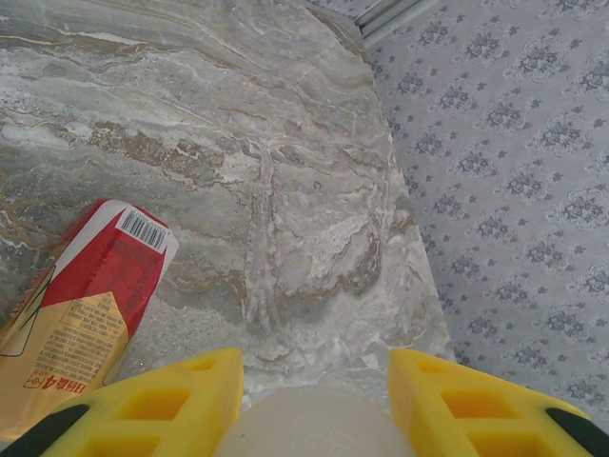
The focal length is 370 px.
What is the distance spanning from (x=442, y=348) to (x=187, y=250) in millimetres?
475

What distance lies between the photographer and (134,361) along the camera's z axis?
0.913 ft

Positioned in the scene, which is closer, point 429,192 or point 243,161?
point 243,161

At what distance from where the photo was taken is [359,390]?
45.1 centimetres

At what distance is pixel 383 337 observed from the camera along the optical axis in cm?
50.8

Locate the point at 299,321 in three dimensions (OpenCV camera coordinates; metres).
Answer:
(-0.011, 0.100, 0.405)

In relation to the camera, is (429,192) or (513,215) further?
(429,192)

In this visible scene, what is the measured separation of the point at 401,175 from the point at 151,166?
43.5cm

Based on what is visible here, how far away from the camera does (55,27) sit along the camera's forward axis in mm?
288

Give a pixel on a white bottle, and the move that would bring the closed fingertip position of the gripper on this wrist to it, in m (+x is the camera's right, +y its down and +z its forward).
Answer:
[313, 428], offset (0.000, 0.003, -0.022)

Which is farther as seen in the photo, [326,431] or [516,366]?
[516,366]

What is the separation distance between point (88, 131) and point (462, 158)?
56.6 cm

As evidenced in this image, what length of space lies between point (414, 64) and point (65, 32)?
553 mm

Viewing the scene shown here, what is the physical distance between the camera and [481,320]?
678mm

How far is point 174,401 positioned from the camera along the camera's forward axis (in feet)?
0.232

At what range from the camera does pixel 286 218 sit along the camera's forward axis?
1.393ft

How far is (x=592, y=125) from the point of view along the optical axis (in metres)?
0.522

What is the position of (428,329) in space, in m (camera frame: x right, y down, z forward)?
(0.192, 0.162, 0.598)
